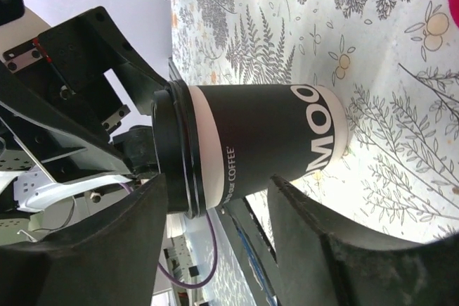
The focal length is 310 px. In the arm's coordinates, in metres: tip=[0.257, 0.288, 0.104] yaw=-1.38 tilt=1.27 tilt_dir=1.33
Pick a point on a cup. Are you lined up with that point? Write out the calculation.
Cup: at (255, 144)
Spot straight below the gripper: (380, 145)
Error right in the image ≈ -0.016 m
Error up in the image ≈ 0.006 m
Image right, in the arm's axes = (cos(yaw), sin(yaw)) = (cos(-1.38), sin(-1.38)) = (0.190, -0.982)
Image up, in the arm's axes = (-sin(yaw), cos(yaw)) = (0.982, 0.190)
Move = error right × image right + error up × image up = -0.016 × (0.190, -0.982) + 0.006 × (0.982, 0.190) = (0.003, 0.017) m
Target = tip + move = (0.257, 0.288) + (0.003, 0.017) = (0.260, 0.305) m
Distance to move = √(0.003² + 0.017²) = 0.017 m
Lined up (within 0.02 m)? 0.017 < 0.02, so yes
